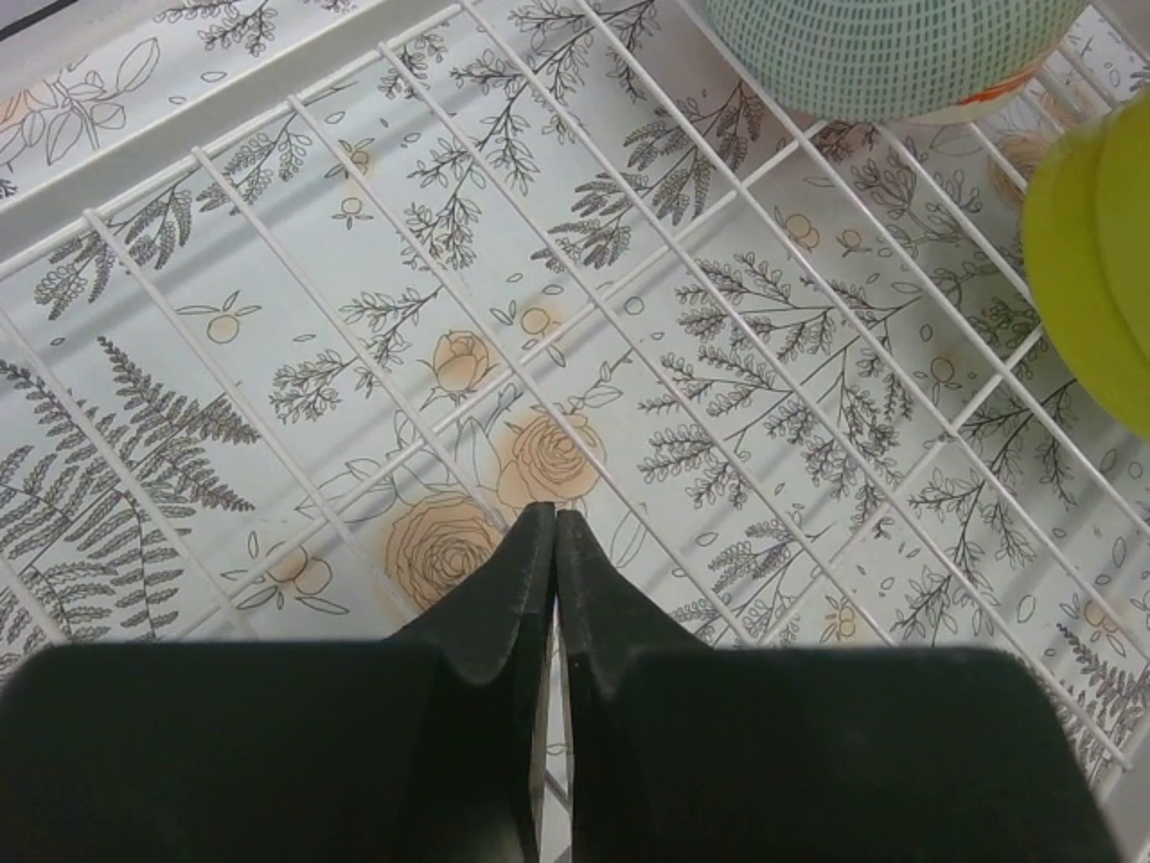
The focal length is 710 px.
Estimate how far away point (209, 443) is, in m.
0.186
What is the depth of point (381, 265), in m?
0.207
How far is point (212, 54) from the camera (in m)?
0.211
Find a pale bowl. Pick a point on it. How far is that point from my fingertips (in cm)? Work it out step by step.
Where the fingertips would meet: at (554, 523), depth: about 14.9 cm
Pale bowl: at (881, 56), depth: about 18.3 cm
Ahead = object depth - fingertip depth = 18.3 - 14.9 = 3.4 cm
Right of the fingertips: about 8.6 cm
Down from the fingertips: about -11.8 cm
Straight-line distance = sqrt(ahead^2 + right^2 + down^2) = sqrt(3.4^2 + 8.6^2 + (-11.8)^2) = 15.0 cm
